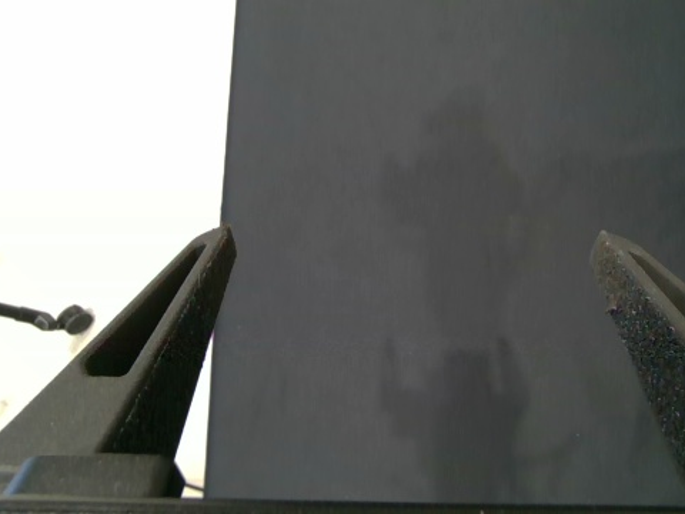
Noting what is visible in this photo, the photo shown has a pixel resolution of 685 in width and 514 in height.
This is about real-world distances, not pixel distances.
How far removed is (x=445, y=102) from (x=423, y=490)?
379 mm

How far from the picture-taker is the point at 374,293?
0.46 m

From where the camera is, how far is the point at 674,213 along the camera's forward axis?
0.40 m

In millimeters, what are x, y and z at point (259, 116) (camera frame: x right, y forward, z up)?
(-92, 524, 157)

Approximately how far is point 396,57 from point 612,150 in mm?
240

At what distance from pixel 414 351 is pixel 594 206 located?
218 millimetres

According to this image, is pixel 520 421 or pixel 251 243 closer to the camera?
pixel 520 421

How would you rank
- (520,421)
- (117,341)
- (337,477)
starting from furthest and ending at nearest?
1. (337,477)
2. (520,421)
3. (117,341)

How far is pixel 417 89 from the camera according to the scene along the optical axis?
1.578 ft

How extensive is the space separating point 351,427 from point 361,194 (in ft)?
0.76

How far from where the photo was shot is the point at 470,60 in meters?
0.47

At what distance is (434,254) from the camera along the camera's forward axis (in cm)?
44.9

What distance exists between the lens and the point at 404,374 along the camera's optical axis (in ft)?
1.44

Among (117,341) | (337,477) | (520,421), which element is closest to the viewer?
(117,341)

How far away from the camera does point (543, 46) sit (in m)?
0.45

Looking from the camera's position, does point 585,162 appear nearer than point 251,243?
Yes

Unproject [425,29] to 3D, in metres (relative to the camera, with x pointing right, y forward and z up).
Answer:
(0.090, 0.489, 0.244)

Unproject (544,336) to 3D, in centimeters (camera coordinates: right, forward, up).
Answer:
(18.5, 41.2, -7.3)

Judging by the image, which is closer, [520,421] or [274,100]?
[520,421]

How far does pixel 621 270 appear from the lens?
0.11m

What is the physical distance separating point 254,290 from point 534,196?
297 millimetres

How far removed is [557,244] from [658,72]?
0.20 meters

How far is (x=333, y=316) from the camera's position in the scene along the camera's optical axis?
0.47 metres
